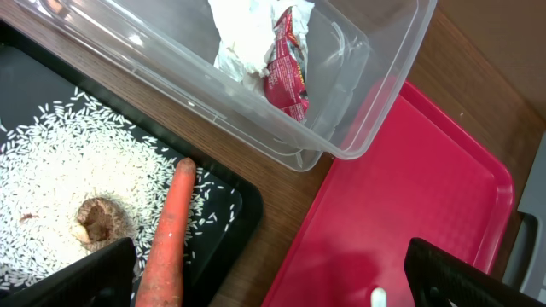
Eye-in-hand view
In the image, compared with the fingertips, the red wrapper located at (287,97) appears higher.
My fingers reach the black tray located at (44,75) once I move 19.1 centimetres left, 3.1 centimetres up and 16.4 centimetres forward.
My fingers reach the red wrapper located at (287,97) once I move 1.3 centimetres right, 0.8 centimetres up and 17.8 centimetres forward.
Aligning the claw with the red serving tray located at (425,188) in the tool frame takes 20.4 centimetres right and 13.2 centimetres down.
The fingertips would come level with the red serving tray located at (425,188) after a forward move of 24.2 centimetres.
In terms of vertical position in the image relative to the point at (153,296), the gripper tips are further up.
